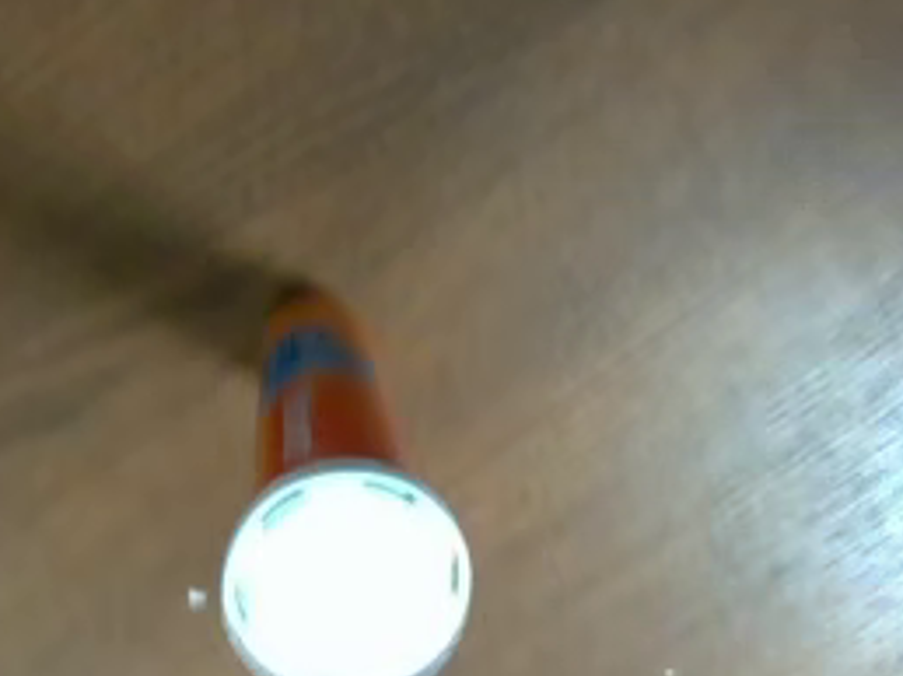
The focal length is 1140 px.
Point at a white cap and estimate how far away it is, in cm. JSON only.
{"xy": [344, 590], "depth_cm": 15.6}
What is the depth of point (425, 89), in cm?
26.5
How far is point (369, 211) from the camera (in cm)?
27.3
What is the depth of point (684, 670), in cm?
31.6
